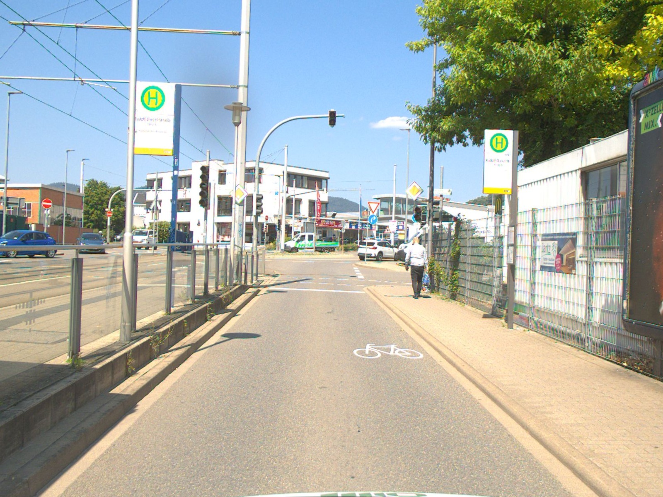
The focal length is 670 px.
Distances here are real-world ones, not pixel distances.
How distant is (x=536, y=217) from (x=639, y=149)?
3.84 m

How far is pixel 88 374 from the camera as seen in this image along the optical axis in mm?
5775

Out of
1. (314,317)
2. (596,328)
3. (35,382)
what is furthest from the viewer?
(314,317)

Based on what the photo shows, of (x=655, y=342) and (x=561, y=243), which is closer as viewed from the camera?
(x=655, y=342)

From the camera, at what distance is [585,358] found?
28.5ft

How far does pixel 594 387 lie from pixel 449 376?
1.62 meters

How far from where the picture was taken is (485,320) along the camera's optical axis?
1285cm

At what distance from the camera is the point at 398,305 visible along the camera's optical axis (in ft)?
53.3

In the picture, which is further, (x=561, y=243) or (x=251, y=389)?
(x=561, y=243)

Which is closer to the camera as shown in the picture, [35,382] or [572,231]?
[35,382]

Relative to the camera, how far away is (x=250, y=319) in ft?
43.3

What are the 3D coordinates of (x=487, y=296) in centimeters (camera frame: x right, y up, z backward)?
(352, -104, -1512)

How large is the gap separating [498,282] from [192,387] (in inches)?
346

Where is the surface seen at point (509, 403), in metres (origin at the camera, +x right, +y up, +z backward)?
(1.71, -1.42, -6.46)

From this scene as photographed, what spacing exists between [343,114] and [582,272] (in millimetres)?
18011

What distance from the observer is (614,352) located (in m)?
8.85

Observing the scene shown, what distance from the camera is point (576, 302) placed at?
36.7 ft

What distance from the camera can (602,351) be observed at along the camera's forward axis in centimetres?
907

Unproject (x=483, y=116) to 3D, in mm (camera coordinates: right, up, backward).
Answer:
(3779, 3143, -16588)

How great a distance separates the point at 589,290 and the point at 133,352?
622cm

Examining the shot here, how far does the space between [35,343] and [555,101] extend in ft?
42.9

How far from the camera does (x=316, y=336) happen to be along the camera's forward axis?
1115cm

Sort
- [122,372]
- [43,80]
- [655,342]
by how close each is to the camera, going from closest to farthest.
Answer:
[122,372] → [655,342] → [43,80]
